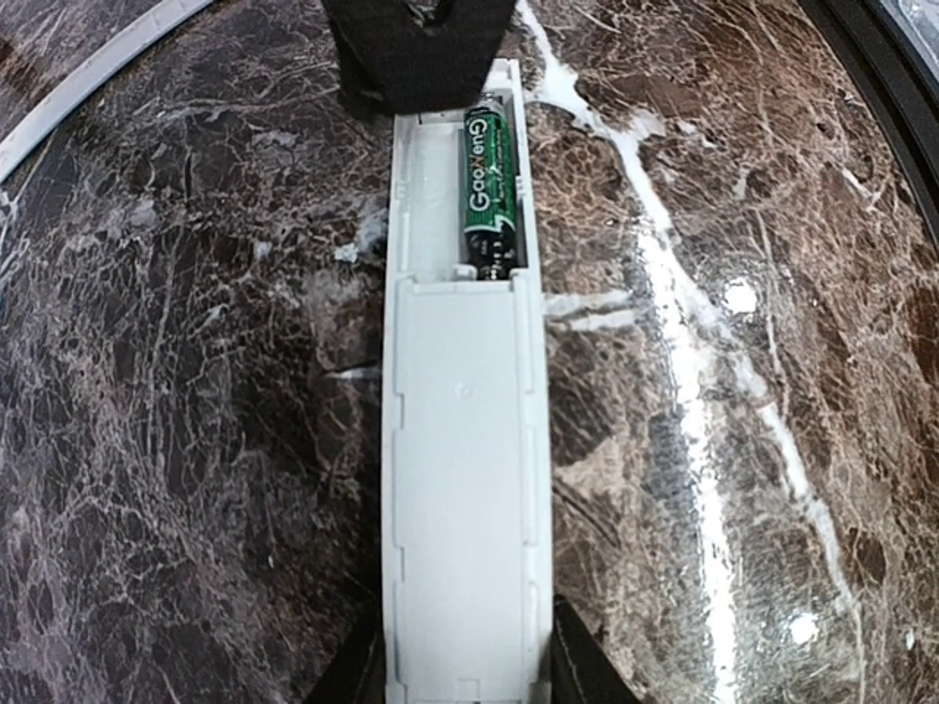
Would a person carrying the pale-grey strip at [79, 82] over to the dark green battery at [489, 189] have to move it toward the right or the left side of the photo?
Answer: right
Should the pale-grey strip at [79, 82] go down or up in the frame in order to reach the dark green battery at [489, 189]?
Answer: down
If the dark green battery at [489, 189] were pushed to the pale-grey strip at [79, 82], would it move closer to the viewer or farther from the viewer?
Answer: farther
